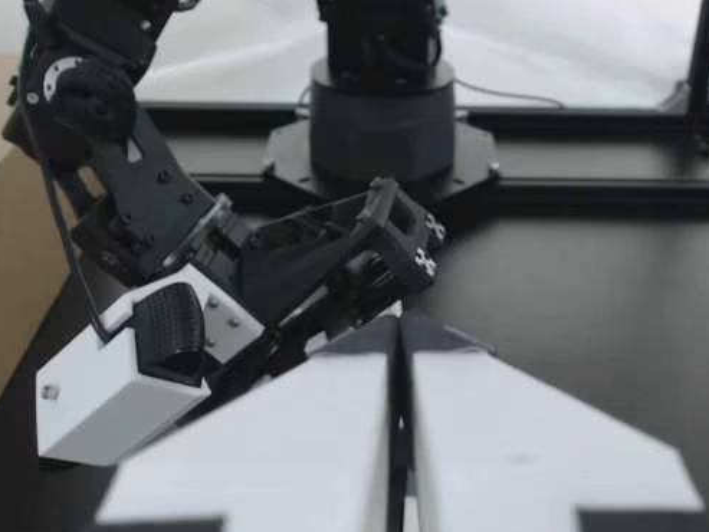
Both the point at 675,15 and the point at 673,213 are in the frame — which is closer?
the point at 673,213

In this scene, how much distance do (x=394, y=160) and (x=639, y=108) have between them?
0.309 m

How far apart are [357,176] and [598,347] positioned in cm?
25.1

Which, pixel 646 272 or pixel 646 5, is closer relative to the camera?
pixel 646 272

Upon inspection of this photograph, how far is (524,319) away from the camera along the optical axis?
0.613 meters

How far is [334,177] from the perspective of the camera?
74.3 cm

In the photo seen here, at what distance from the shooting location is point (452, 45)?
1.046 meters

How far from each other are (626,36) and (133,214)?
29.44 inches

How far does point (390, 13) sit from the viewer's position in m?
0.642

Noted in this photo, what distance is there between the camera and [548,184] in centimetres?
76.0

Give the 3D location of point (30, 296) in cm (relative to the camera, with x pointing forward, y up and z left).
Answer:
(59.6, -2.0, 20.5)

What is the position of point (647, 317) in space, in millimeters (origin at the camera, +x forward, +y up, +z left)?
(615, -35, -200)

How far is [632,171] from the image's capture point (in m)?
0.809

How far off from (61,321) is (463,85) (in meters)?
0.518

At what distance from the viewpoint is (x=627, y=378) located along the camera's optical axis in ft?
1.825

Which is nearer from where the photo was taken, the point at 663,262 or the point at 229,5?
the point at 663,262

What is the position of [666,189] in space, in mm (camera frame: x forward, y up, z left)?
(752, 64, -259)

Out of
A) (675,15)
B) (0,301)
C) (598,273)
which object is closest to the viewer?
(0,301)

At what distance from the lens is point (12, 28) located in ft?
3.105

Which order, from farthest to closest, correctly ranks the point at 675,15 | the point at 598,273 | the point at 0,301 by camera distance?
the point at 675,15 → the point at 598,273 → the point at 0,301

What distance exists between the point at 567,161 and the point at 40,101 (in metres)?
0.573

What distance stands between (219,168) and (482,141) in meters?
0.232

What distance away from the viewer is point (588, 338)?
59.3 cm
